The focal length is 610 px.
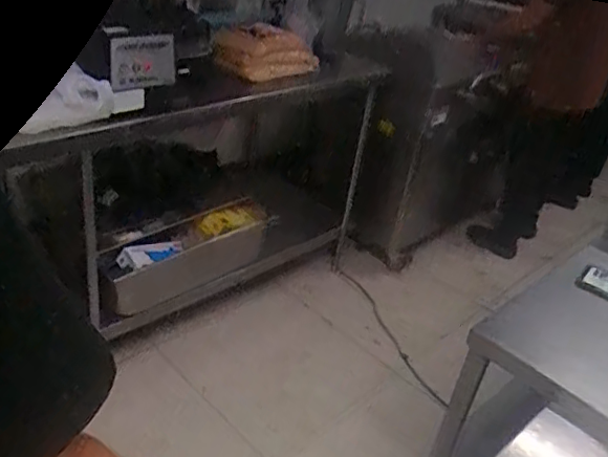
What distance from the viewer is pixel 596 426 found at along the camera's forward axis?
0.901m

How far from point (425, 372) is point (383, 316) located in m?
0.244

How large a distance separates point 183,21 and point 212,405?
3.523ft

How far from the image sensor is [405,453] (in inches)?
69.80

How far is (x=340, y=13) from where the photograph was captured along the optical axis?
1.736m

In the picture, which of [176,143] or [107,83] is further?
[176,143]

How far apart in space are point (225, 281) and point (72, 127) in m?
0.748

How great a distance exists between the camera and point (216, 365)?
2.054 metres

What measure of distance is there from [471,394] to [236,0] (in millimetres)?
1442

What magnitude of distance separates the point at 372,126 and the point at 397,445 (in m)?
0.948

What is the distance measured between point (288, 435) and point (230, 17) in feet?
4.296

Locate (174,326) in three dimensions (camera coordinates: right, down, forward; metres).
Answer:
(-0.424, 0.321, 1.984)

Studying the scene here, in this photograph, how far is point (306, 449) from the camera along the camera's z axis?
1774 mm

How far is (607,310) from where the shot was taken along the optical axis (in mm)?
1165

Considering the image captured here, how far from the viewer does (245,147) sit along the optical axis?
2.243m

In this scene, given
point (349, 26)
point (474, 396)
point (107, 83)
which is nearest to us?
point (474, 396)

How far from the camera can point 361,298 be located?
2.127 m

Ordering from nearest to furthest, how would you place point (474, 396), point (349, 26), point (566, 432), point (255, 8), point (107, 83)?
1. point (566, 432)
2. point (474, 396)
3. point (107, 83)
4. point (349, 26)
5. point (255, 8)

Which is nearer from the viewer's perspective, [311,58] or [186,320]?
[311,58]

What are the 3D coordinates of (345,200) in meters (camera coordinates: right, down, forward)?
(0.139, -0.093, 2.038)

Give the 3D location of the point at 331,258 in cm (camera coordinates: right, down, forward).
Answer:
(10.3, 11.0, 223.7)

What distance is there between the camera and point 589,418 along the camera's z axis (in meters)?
0.908

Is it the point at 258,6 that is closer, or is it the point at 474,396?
the point at 474,396
